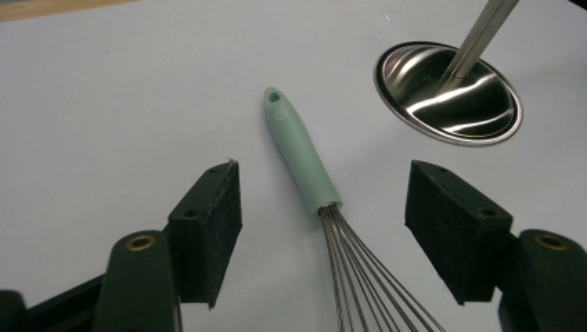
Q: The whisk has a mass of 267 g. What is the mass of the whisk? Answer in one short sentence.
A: The whisk has a mass of 267 g.
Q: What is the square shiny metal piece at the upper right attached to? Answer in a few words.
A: It's round, attached to a rod
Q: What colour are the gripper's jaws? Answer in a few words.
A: Black or very dark
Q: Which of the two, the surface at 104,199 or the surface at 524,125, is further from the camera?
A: The surface at 524,125.
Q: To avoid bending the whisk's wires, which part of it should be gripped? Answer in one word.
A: Handle
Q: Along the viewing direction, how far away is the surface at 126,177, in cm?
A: 22 cm.
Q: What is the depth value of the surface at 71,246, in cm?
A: 19 cm.
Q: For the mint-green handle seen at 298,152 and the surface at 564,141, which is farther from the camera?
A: The surface at 564,141.
